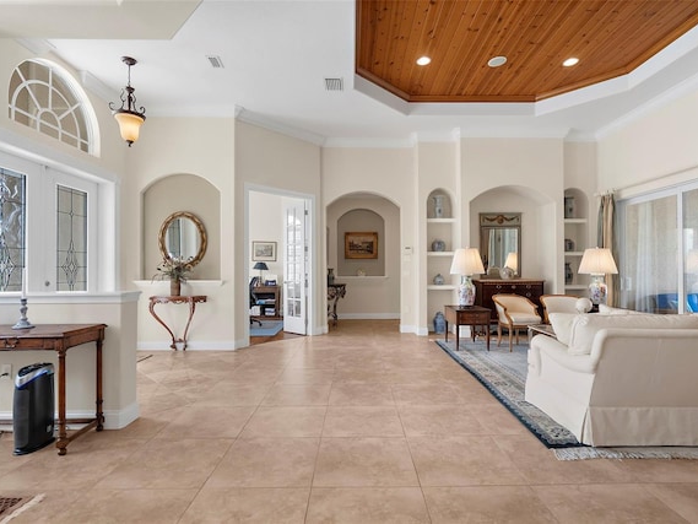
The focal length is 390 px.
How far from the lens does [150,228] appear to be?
583 cm

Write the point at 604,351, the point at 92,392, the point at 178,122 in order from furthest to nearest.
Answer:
the point at 178,122, the point at 92,392, the point at 604,351

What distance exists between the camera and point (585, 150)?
6.65 meters

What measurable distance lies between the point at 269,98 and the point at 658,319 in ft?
16.5

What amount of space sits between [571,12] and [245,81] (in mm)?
3689

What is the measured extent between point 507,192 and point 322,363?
4.79m

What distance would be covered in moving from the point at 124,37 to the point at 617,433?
15.3 feet

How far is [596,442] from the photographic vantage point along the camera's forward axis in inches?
97.6

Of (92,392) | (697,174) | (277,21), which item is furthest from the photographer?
(697,174)

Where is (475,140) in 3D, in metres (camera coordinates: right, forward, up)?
(2.13, 6.47, 2.04)

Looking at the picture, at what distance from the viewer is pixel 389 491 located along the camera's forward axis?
6.82 ft

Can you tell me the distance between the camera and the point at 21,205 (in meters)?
4.05

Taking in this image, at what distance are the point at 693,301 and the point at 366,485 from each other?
16.6ft

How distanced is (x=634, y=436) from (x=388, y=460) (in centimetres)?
163

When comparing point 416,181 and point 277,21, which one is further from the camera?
point 416,181

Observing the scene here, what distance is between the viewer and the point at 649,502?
6.31ft

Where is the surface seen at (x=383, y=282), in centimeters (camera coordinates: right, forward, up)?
(82, 915, -49)

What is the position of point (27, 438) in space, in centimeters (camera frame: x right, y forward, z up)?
(-210, 261, -115)

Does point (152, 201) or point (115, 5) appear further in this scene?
point (152, 201)

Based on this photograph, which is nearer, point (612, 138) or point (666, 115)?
point (666, 115)

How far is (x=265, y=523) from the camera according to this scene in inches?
72.6

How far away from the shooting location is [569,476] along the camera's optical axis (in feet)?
7.14

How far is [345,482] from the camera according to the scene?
7.13 ft
